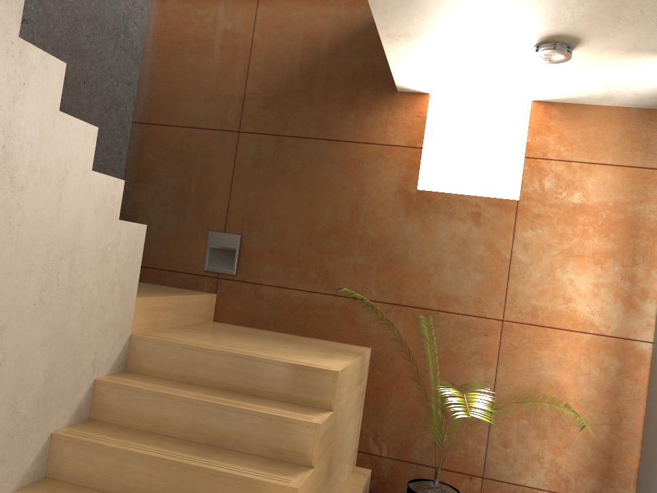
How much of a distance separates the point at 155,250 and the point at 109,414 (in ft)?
5.10

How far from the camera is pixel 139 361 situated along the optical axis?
292 centimetres

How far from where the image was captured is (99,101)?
3.75 metres

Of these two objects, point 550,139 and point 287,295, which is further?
point 287,295

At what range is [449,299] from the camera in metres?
3.60

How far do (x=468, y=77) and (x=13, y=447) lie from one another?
2791mm

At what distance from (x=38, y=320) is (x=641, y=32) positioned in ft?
8.79

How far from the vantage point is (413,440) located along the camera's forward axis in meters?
3.60

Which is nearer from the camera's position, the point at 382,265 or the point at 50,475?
the point at 50,475

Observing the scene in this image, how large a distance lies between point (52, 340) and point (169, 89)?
224cm

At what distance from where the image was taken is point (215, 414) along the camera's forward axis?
2.56 metres

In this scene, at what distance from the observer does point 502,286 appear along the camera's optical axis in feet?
11.6

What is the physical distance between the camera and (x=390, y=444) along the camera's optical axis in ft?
11.9

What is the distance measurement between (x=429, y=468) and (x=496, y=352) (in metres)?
0.79

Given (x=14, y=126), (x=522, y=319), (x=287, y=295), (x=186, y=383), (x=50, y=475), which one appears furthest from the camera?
(x=287, y=295)

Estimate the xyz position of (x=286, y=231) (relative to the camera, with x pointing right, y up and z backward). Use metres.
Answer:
(-0.27, 0.09, -3.84)

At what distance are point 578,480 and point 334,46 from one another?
117 inches

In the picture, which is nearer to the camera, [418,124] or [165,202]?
[418,124]

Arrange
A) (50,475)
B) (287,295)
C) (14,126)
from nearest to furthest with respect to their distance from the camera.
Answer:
(14,126)
(50,475)
(287,295)

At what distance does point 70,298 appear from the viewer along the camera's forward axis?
2447mm

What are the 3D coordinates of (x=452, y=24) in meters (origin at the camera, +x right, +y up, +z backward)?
(0.55, 0.99, -2.67)

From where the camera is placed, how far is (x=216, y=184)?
3.97m

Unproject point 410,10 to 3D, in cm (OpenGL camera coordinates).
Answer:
(35, 102, -258)
